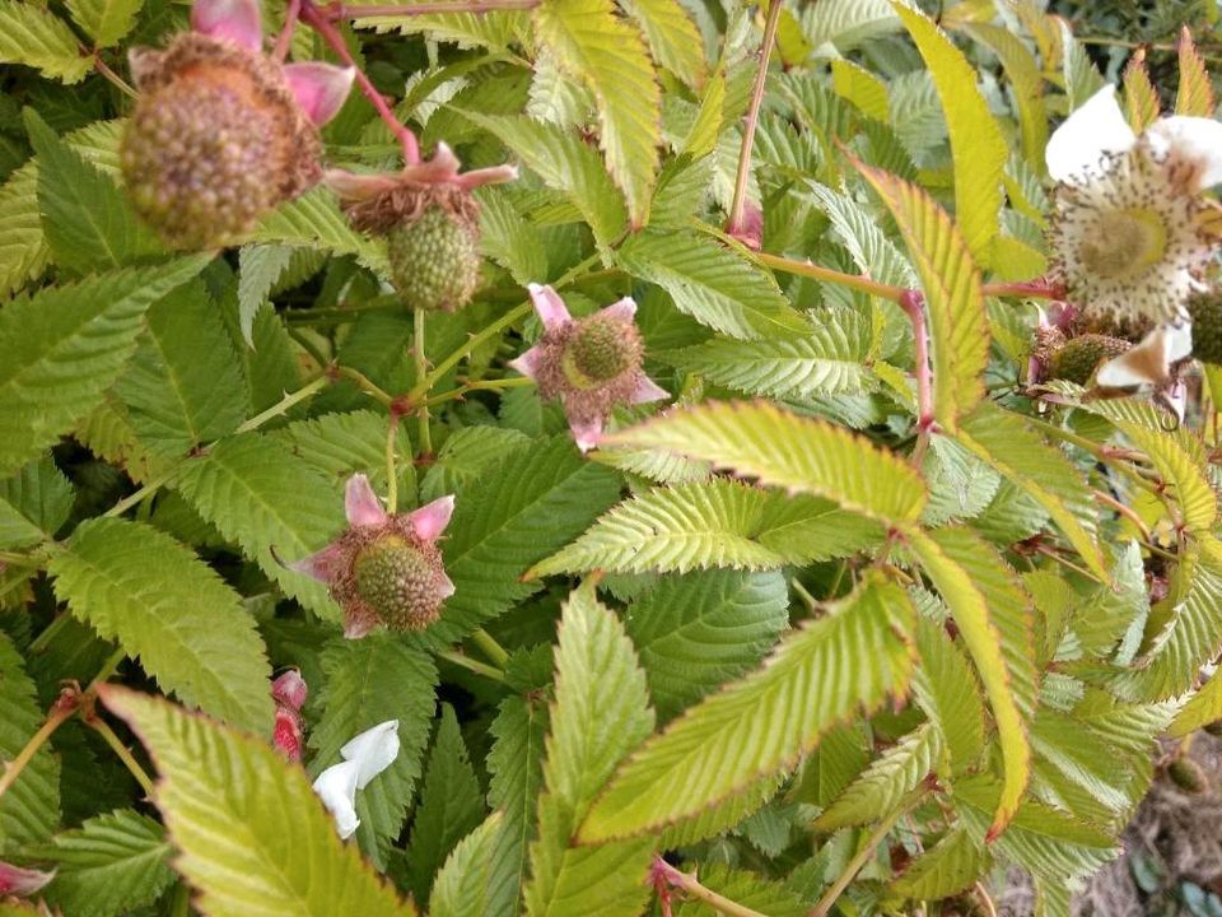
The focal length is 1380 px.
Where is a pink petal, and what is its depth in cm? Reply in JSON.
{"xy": [358, 184], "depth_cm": 18.3}
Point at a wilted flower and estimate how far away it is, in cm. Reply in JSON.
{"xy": [425, 224], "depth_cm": 18.7}
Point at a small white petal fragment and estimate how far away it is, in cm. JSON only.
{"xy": [1088, 138], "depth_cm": 20.3}
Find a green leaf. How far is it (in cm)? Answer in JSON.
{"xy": [764, 715], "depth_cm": 18.5}
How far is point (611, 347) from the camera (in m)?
0.22
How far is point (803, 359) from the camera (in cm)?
24.4
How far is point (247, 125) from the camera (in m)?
0.16
